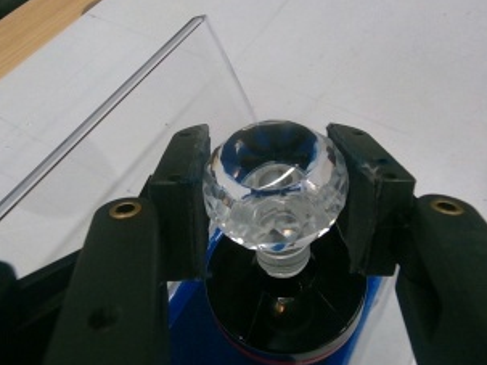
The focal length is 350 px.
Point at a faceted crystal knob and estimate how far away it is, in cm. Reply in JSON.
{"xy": [275, 176], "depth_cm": 9.4}
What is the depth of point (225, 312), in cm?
11.1
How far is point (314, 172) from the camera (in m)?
0.092
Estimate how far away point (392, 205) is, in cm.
8.2
